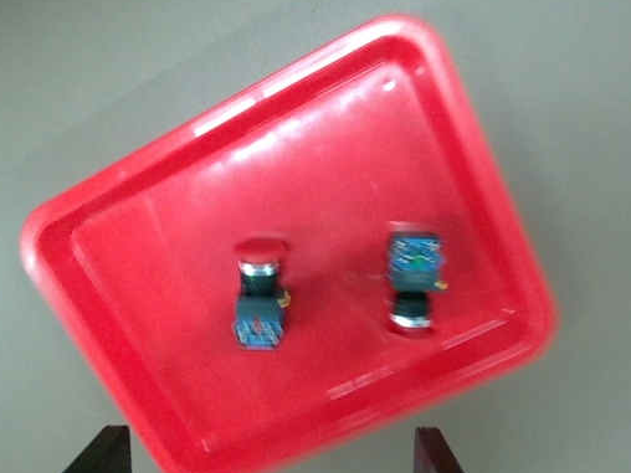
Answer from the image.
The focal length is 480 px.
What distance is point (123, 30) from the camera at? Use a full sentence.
The z-distance from the camera to point (123, 30) is 342 millimetres.
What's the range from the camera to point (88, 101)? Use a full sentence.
The estimated depth of point (88, 101) from the camera is 353 millimetres.
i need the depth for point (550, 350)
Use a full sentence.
Point (550, 350) is at a depth of 381 millimetres.
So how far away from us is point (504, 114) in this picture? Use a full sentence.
Point (504, 114) appears at a camera distance of 348 millimetres.
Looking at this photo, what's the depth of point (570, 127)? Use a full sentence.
Point (570, 127) appears at a camera distance of 348 millimetres.
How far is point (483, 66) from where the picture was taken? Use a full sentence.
From the look of it, point (483, 66) is 342 millimetres from the camera.
